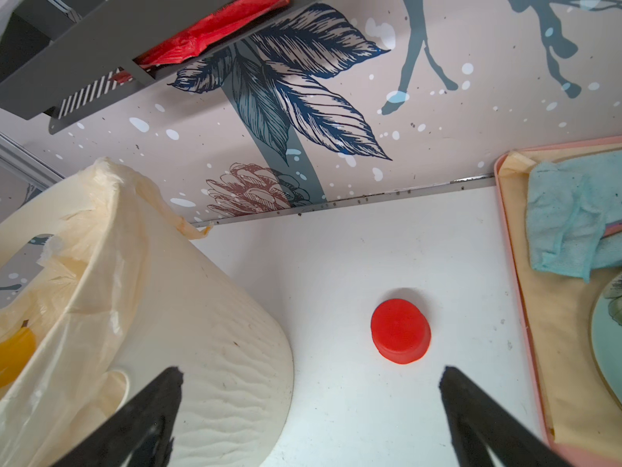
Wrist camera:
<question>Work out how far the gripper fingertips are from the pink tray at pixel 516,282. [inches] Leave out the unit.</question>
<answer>12.9</answer>
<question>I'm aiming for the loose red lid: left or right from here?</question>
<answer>right</answer>
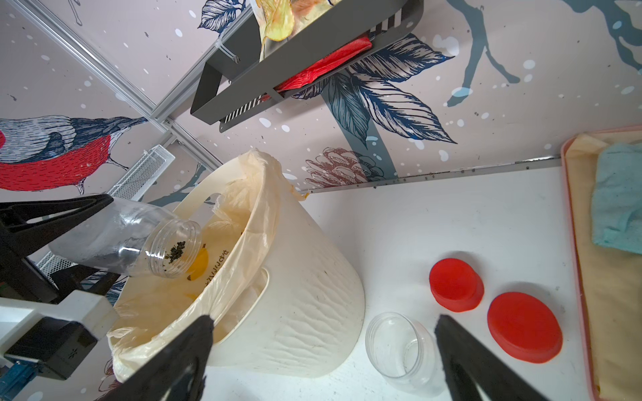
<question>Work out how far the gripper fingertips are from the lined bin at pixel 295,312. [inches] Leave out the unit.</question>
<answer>7.8</answer>
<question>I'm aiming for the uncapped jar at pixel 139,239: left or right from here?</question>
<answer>left</answer>
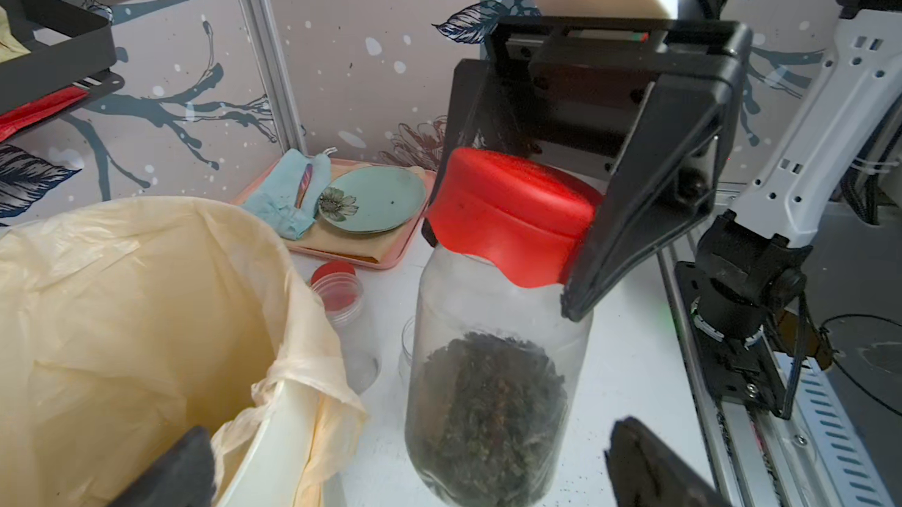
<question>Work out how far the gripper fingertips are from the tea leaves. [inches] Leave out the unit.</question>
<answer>3.0</answer>
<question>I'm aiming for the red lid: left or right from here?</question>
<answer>right</answer>
